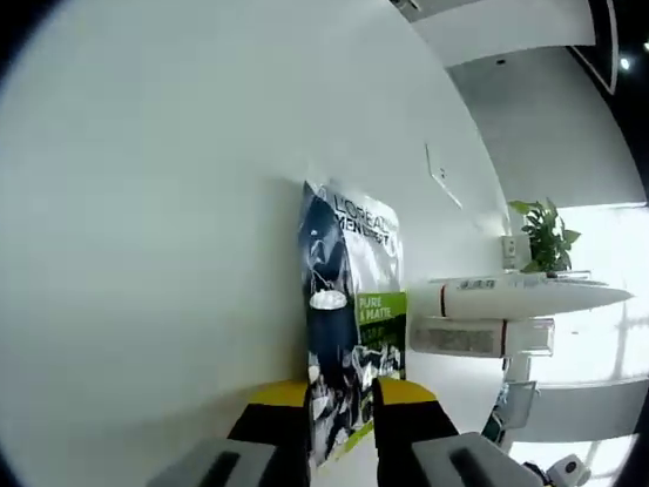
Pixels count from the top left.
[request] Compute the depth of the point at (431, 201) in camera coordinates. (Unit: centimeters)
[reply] 26.5cm
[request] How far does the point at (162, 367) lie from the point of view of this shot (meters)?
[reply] 0.073m
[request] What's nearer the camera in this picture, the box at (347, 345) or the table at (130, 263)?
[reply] The table
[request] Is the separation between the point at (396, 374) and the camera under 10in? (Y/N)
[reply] Y
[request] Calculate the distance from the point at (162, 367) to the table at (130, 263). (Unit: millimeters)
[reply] 42mm
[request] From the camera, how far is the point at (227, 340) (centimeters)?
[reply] 9.5cm
